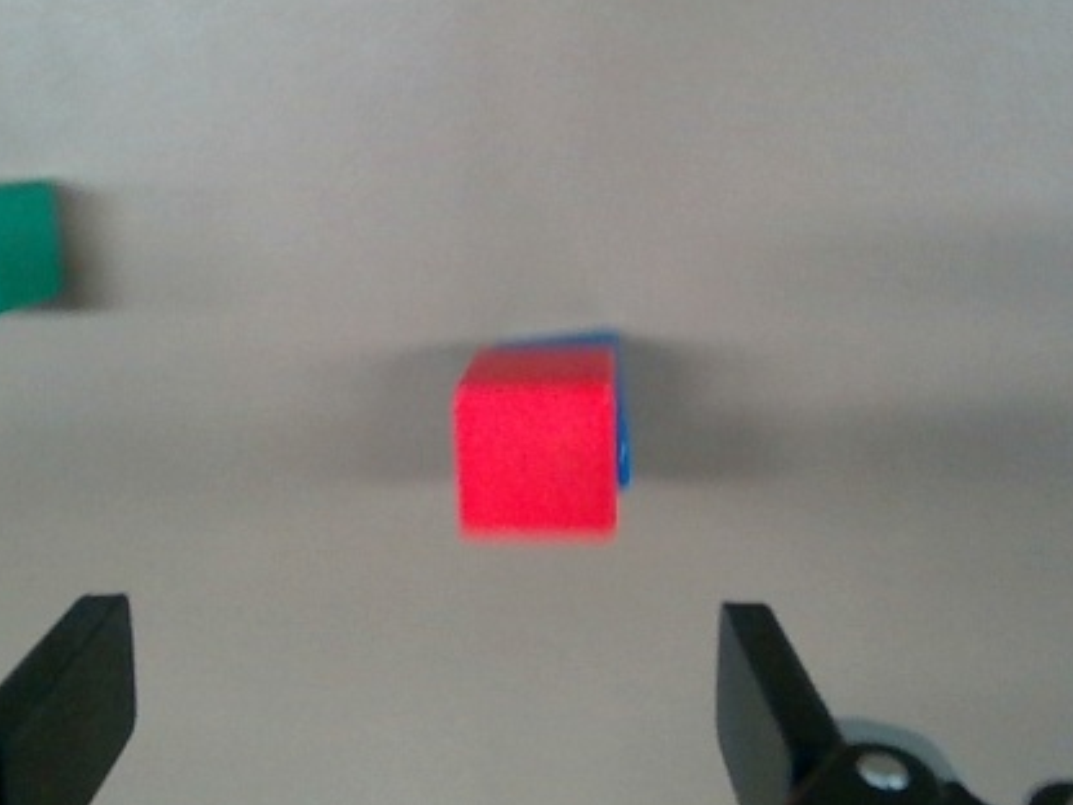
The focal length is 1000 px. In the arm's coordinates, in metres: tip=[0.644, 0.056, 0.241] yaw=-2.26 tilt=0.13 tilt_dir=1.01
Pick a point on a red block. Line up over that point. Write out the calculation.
Red block: at (532, 408)
Going straight down, the gripper lands at: (529, 383)
Error right in the image ≈ 0.002 m
Error up in the image ≈ -0.007 m
Image right, in the arm's axes = (cos(yaw), sin(yaw)) = (cos(-2.26), sin(-2.26)) = (-0.636, -0.772)
Image up, in the arm's axes = (-sin(yaw), cos(yaw)) = (0.772, -0.636)
Move = error right × image right + error up × image up = 0.002 × (-0.636, -0.772) + (-0.007) × (0.772, -0.636) = (-0.007, 0.003) m
New position = tip + move = (0.644, 0.056) + (-0.007, 0.003) = (0.637, 0.059) m
Distance to move = √((-0.007)² + 0.003²) = 0.008 m
Lined up already (within 0.02 m)? 0.008 < 0.02, so yes
